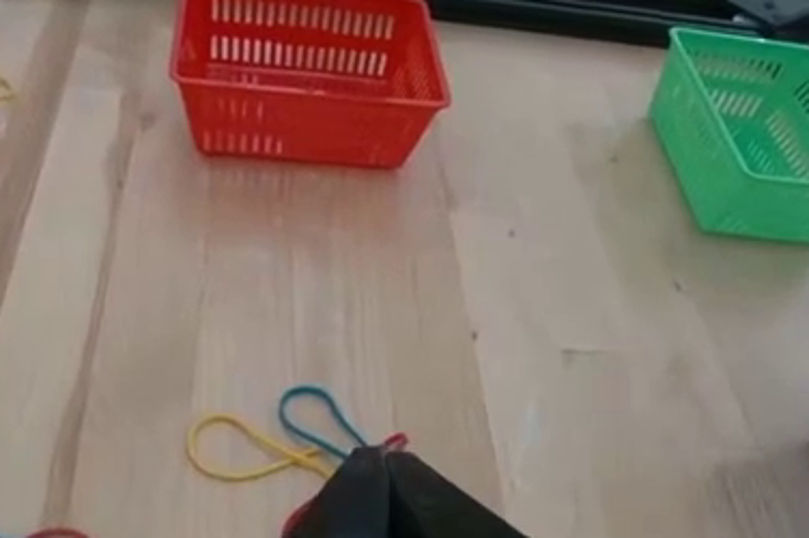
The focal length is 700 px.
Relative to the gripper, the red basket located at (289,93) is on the left.
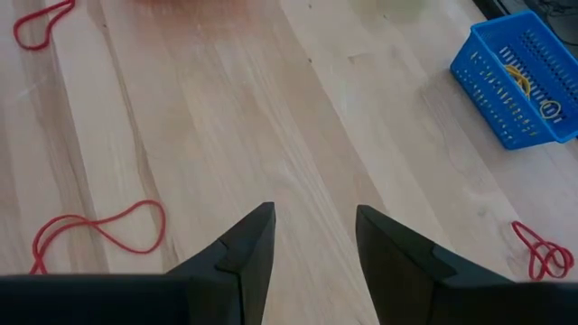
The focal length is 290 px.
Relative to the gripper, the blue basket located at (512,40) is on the right.
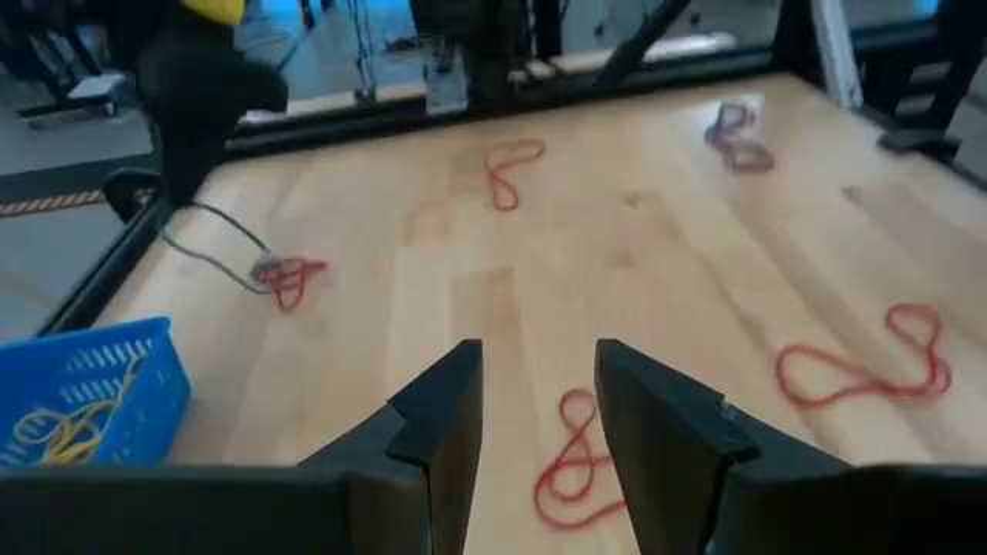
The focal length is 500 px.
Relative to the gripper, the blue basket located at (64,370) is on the left.
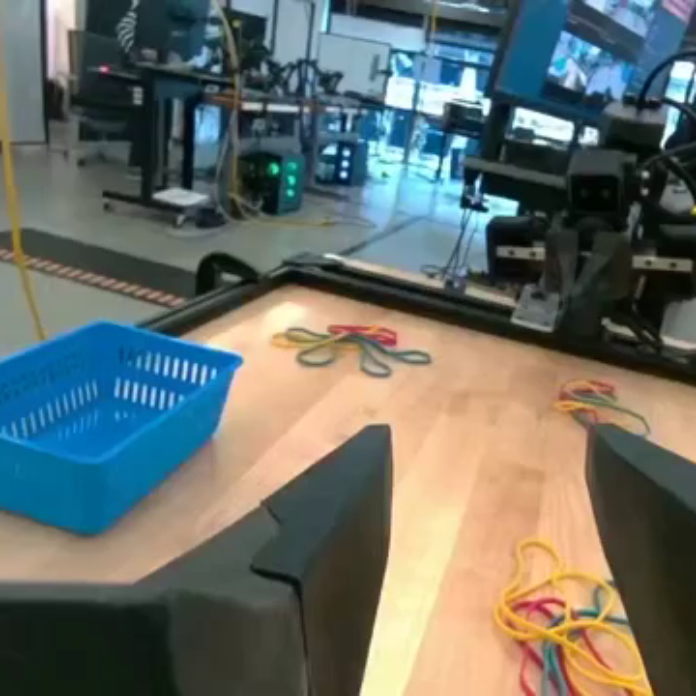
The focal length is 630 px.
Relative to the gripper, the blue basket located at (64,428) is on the left.
